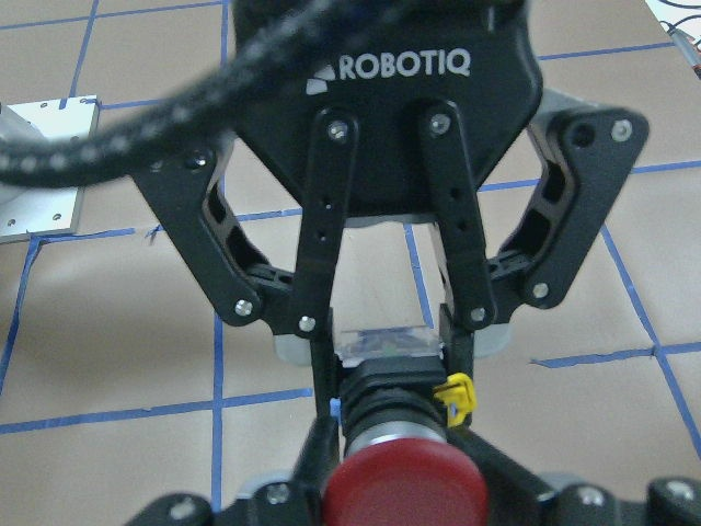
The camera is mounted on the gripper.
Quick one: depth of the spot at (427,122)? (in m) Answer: Roughly 0.125 m from the viewpoint.
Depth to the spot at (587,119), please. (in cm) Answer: That's 13.0 cm.
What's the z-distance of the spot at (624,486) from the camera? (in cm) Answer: Maybe 48.0 cm.
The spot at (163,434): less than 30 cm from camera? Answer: No
